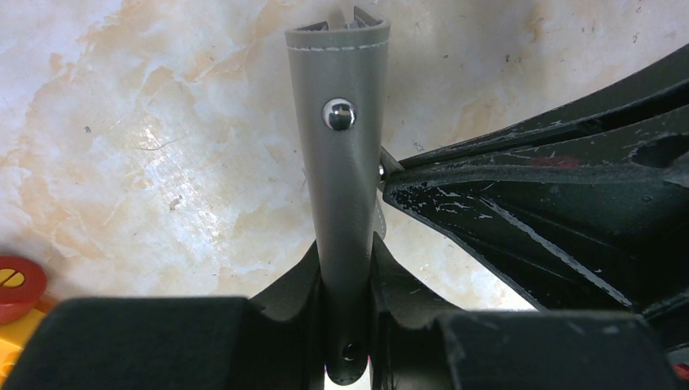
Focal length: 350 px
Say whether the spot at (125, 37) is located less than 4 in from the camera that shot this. no
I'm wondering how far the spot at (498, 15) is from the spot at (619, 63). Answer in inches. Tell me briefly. Best guess: 2.6 in.
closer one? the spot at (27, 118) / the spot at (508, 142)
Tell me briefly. Closer: the spot at (508, 142)
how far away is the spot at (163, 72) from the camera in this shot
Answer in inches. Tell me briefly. 5.5 in, roughly.
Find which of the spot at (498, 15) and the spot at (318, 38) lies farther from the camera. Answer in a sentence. The spot at (498, 15), it's more distant.
